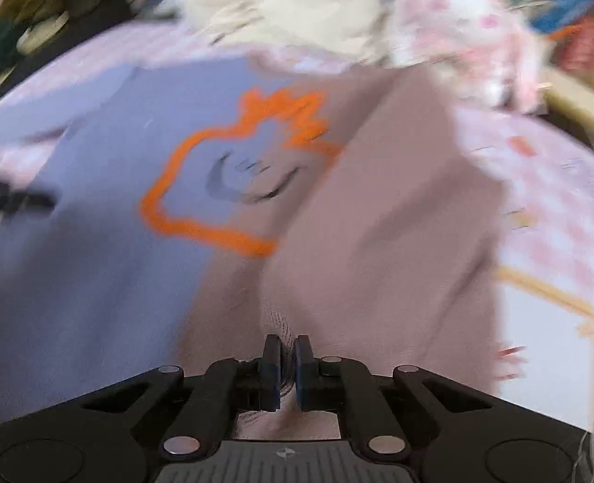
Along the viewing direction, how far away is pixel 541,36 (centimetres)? 35.2 cm
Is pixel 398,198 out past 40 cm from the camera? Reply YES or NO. NO
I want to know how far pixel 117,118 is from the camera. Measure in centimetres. 30.5 cm
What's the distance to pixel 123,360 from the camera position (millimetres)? 148 mm
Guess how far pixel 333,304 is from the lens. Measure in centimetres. 16.3 cm
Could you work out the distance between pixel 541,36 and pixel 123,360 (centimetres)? 61.1 cm
